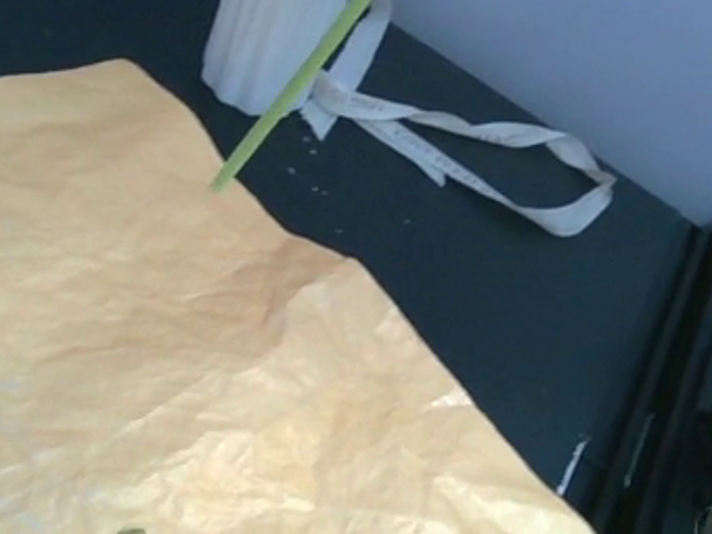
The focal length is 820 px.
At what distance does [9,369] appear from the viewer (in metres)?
0.381

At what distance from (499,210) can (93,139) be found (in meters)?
0.295

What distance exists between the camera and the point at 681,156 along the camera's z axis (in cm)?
75.5

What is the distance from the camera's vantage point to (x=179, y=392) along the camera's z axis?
0.401 meters

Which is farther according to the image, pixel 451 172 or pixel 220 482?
pixel 451 172

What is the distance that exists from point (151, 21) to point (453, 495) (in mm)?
413

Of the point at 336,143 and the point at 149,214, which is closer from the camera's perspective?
the point at 149,214

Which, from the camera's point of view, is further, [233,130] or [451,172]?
[451,172]

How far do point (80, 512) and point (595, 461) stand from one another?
11.54 inches

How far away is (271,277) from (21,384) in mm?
151

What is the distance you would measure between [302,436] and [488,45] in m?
0.494

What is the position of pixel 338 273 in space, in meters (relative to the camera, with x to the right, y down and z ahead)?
(-0.010, 0.003, 0.470)

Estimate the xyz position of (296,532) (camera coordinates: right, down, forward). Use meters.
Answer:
(-0.028, 0.123, 0.382)

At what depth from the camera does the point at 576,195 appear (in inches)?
26.41

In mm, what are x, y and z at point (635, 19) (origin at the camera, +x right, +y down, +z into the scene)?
(241, -214, 713)

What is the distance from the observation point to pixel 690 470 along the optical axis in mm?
499

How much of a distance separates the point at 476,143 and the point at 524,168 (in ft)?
0.144

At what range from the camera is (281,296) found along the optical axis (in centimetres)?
45.7

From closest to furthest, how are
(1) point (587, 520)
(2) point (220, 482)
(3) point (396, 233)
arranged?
(2) point (220, 482) → (1) point (587, 520) → (3) point (396, 233)

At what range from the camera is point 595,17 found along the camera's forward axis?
0.725 meters

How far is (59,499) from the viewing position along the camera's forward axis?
0.350 m

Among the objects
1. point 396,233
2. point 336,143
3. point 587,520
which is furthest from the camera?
point 336,143

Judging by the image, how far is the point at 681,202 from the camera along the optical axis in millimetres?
777
